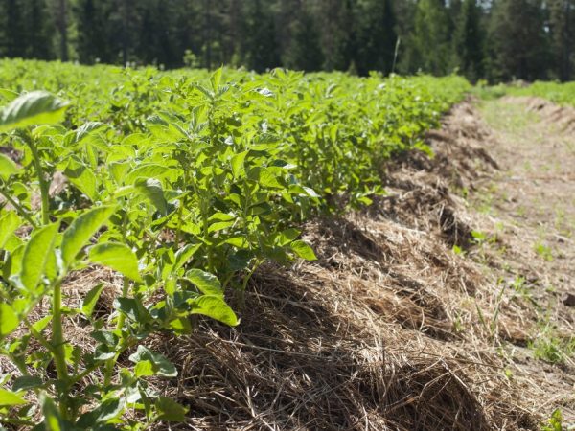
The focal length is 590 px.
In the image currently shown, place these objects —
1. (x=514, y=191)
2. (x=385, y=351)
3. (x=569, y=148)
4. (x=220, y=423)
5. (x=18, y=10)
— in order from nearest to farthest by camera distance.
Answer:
(x=220, y=423) < (x=385, y=351) < (x=514, y=191) < (x=569, y=148) < (x=18, y=10)

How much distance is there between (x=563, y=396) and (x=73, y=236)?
2281 millimetres

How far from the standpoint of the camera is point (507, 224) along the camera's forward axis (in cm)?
507

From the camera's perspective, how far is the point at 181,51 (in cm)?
5231

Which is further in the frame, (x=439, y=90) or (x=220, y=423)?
(x=439, y=90)

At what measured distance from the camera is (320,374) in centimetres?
192

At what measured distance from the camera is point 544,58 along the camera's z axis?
6122cm

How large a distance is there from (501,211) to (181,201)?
4.56 meters

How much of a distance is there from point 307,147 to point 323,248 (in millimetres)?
553

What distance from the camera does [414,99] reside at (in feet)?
21.6

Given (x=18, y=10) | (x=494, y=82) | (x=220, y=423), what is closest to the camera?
(x=220, y=423)

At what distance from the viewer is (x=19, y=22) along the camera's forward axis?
144ft

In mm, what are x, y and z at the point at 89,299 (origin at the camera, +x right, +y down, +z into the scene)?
(-467, 198, 1398)

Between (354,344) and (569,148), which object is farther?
(569,148)

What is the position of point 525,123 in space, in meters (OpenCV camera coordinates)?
(6.42, -2.49, 15.99)

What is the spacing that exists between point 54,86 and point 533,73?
210 ft

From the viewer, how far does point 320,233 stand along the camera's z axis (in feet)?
10.1

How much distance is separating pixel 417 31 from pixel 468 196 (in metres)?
50.4

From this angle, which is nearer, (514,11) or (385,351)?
(385,351)

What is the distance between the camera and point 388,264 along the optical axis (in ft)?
10.5

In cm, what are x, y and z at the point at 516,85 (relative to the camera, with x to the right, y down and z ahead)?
(1595, -906, 4138)

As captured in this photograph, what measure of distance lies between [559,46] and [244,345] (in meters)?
71.8

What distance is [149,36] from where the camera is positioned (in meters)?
50.1
